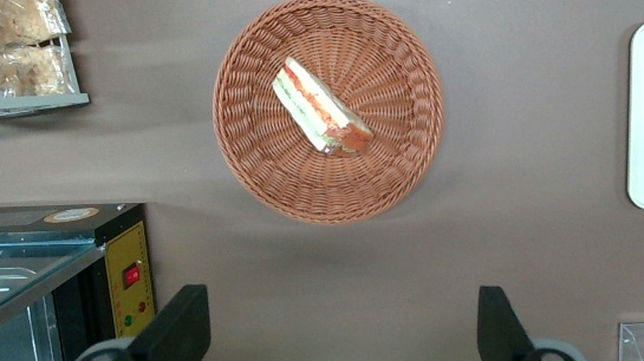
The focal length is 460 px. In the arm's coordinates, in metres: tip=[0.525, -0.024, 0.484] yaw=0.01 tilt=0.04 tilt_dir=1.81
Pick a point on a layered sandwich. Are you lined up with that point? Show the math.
Layered sandwich: at (332, 128)
Where the gripper would land: (373, 140)
Offset right in the picture ≈ -0.044 m
Offset up in the picture ≈ 0.027 m
Picture right, in the arm's axes = (cos(yaw), sin(yaw)) = (cos(0.01), sin(0.01)) = (1.000, 0.010)
Picture up, in the arm's axes = (-sin(yaw), cos(yaw)) = (-0.010, 1.000)
Move = offset right × picture right + offset up × picture up = -0.044 × (1.000, 0.010) + 0.027 × (-0.010, 1.000) = (-0.044, 0.027) m
Goal = tip + move = (0.525, -0.024) + (-0.044, 0.027) = (0.481, 0.003) m
Length of the move = √((-0.044)² + 0.027²) = 0.052 m
Lined up (within 0.02 m)? 0.052 ≥ 0.02, so no
